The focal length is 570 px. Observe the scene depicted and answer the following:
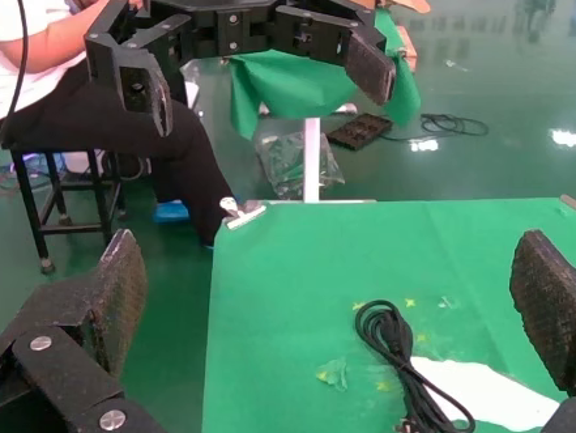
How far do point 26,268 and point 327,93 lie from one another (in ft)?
3.612

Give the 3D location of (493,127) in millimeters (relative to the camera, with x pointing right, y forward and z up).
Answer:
(922, 2552, 399)

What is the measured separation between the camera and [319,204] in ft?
2.934

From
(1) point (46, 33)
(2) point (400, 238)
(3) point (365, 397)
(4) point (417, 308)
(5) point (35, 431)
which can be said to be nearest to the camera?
(5) point (35, 431)

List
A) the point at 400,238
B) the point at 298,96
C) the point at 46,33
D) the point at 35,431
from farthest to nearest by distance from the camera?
1. the point at 298,96
2. the point at 46,33
3. the point at 400,238
4. the point at 35,431

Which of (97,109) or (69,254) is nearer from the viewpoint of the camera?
(97,109)

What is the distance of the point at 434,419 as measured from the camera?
55.2 centimetres

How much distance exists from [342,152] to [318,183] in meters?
0.373

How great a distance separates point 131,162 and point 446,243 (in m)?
1.554

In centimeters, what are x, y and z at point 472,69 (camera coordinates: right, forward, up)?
(100.4, 308.9, 79.7)

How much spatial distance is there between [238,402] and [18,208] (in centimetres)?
178.7

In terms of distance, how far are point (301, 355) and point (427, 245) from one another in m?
0.269

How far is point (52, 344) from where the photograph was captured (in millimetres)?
97

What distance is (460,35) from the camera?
3.526 meters

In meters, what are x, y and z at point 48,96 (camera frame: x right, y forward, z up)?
(-0.500, 1.186, 0.251)

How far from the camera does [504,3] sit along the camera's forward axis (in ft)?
13.088

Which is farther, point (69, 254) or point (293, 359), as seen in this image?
point (69, 254)

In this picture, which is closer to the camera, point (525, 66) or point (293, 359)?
point (293, 359)

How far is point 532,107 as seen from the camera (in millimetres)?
2706

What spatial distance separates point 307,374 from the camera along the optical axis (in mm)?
625

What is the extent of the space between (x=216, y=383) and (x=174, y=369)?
3.031 feet

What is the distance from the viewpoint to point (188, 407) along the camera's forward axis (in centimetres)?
139.2

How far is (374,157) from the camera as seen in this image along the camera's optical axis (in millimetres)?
2358
